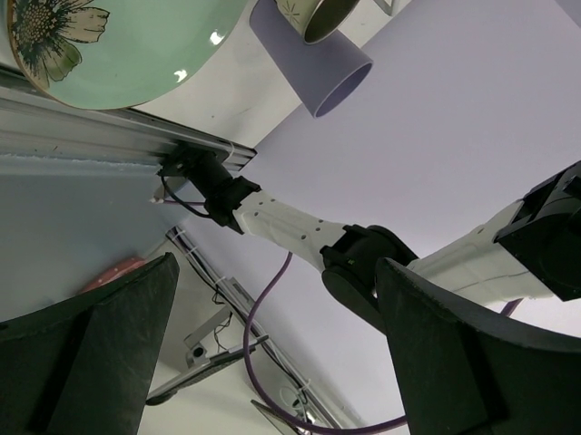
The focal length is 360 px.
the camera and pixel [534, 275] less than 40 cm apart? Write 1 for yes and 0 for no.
1
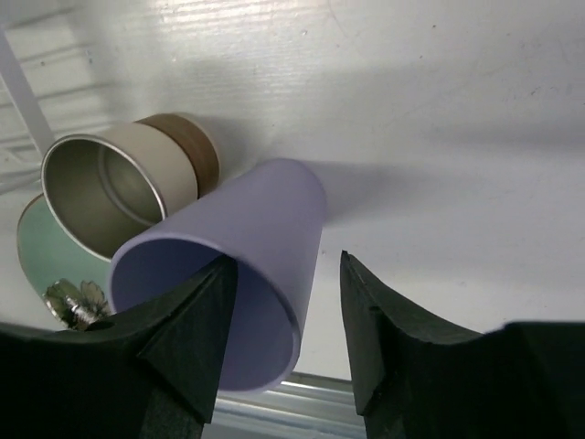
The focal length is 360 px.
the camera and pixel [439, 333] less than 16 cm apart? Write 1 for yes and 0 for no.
1
